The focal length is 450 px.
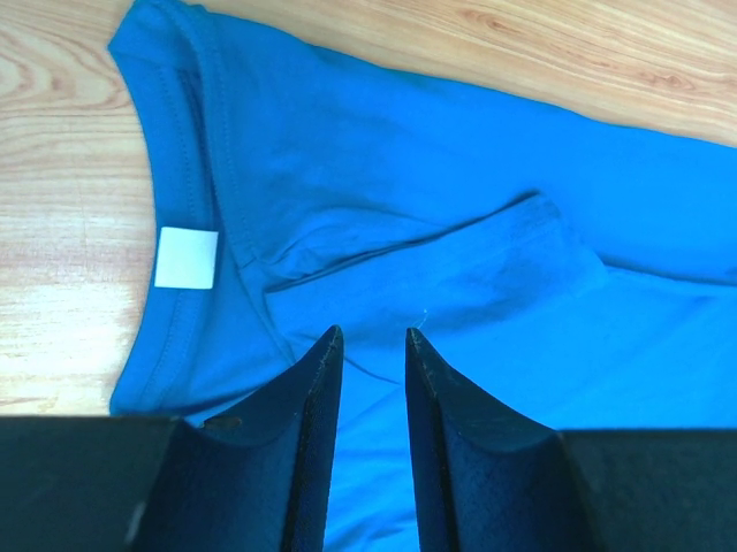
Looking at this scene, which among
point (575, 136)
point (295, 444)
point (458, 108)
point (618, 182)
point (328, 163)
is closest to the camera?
point (295, 444)

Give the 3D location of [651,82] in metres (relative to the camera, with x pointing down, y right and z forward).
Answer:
(-0.126, 0.175, 0.283)

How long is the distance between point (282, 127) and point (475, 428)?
0.541ft

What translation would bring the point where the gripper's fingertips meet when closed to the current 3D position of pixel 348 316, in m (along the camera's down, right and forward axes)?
(-0.002, -0.013, 0.077)

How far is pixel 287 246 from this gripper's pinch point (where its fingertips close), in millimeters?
80

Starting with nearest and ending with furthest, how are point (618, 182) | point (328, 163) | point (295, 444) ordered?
point (295, 444) → point (328, 163) → point (618, 182)

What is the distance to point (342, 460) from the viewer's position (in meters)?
0.25

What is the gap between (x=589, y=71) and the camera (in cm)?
26.2

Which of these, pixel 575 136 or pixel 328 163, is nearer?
pixel 328 163

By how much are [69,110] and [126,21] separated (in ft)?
0.13

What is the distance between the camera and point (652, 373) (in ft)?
1.14

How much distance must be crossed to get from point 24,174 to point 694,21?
0.38 metres

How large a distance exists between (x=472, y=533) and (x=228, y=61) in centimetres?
18.7

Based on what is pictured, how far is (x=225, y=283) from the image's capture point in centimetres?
20.3

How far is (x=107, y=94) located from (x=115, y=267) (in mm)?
68

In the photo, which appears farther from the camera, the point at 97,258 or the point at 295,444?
the point at 97,258

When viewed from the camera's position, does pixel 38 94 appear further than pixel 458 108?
No

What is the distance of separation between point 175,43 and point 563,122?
0.674ft

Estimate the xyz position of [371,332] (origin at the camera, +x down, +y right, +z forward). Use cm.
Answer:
(2.8, -0.3, 23.3)

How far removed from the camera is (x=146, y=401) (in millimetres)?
199

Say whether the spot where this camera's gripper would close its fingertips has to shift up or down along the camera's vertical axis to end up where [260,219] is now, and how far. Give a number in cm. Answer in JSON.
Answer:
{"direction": "up", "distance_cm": 4.7}

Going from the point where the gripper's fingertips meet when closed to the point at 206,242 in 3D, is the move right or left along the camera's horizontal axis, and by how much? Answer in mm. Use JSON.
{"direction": "left", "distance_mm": 72}

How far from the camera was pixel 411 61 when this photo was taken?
0.712ft

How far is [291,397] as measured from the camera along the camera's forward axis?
88mm

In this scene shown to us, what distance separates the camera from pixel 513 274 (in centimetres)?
25.4

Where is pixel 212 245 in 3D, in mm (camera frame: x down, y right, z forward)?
(-15, -71, 194)

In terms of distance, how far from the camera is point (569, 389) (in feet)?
1.02
